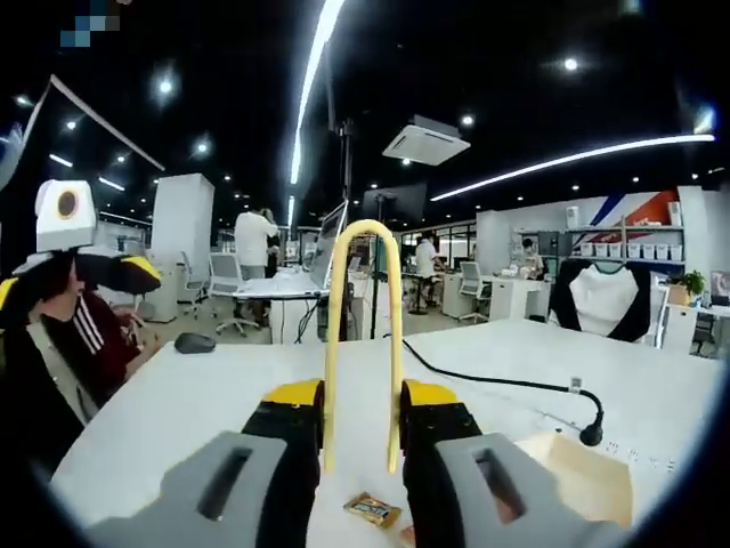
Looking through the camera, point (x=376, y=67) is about 177 centimeters away.
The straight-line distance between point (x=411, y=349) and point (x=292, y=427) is 48 centimeters.
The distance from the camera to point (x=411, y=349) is 51 centimeters.
